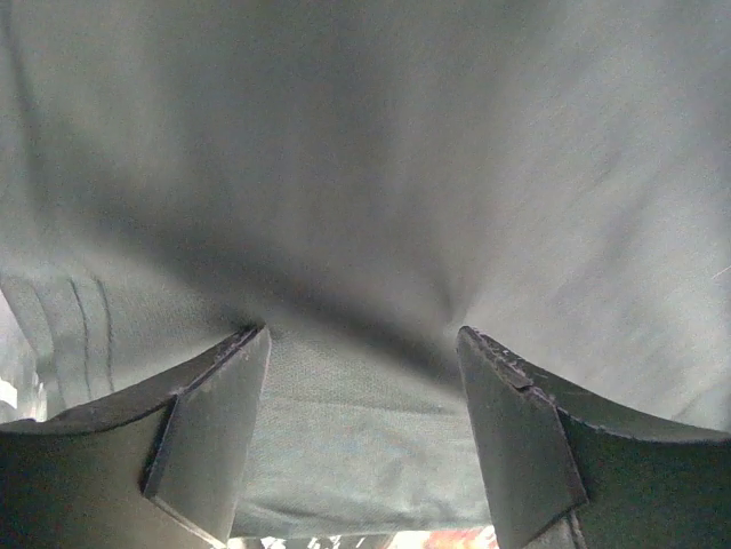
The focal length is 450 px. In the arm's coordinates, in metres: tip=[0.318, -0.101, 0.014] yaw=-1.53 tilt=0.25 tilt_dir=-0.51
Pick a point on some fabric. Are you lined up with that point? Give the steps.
Fabric: pixel (367, 177)
Going straight down, the gripper lands at: (359, 322)
Error right in the image ≈ 0.001 m
Error up in the image ≈ 0.054 m
Image right, in the arm's axes = (cos(yaw), sin(yaw)) = (cos(-1.53), sin(-1.53)) = (0.041, -0.999)
Image up, in the arm's axes = (-sin(yaw), cos(yaw)) = (0.999, 0.041)
Move = error right * image right + error up * image up = 0.001 * (0.041, -0.999) + 0.054 * (0.999, 0.041) = (0.054, 0.001) m
Goal = tip + move = (0.318, -0.101) + (0.054, 0.001) = (0.372, -0.100) m
Distance to move = sqrt(0.054^2 + 0.001^2) = 0.054 m
Lined up (within 0.02 m)? 0.054 >= 0.02, so no
